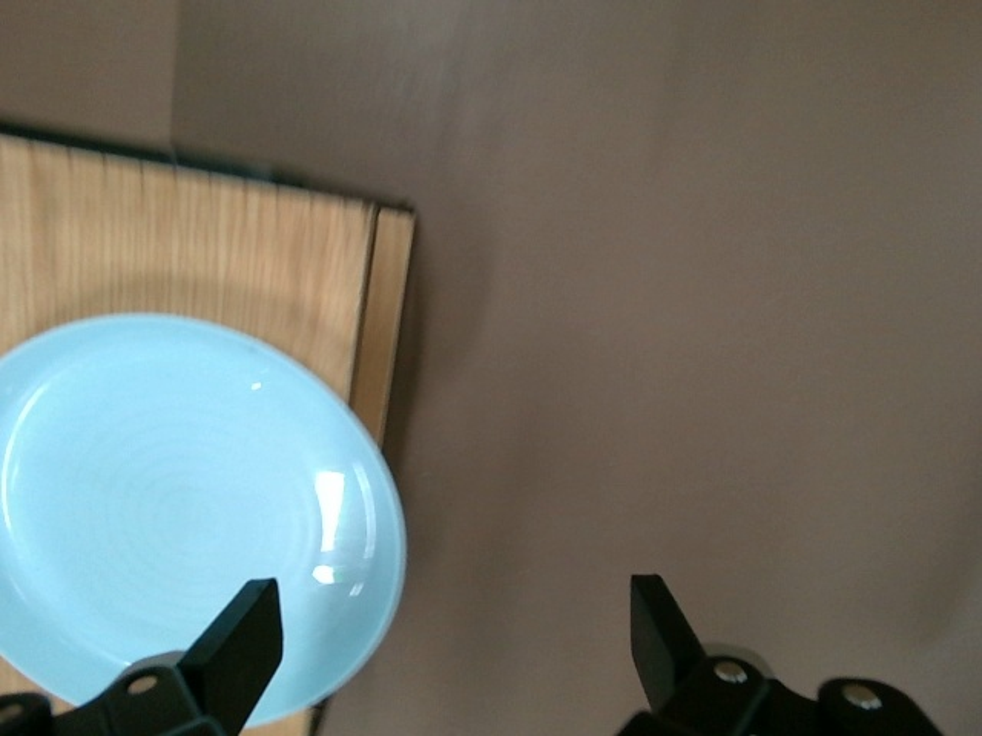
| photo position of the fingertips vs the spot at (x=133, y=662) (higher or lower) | Higher |
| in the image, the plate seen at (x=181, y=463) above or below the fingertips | Above |
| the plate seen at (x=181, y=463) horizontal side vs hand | Left |
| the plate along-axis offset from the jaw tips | 8.1 cm |
